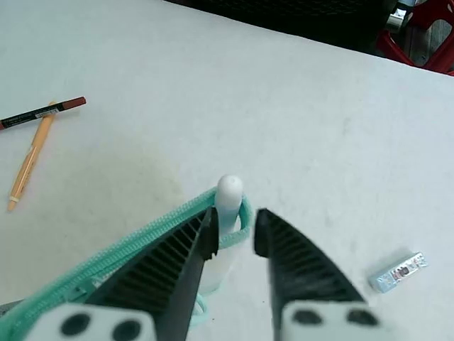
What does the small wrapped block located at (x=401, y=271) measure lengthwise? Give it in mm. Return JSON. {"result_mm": 67}
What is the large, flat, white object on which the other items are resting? A white table
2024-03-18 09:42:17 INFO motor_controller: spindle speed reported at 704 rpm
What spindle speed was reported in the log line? The reported spindle speed was 704 rpm.
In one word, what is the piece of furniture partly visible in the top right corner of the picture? Chair
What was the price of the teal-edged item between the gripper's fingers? The price cannot be determined from the photo.
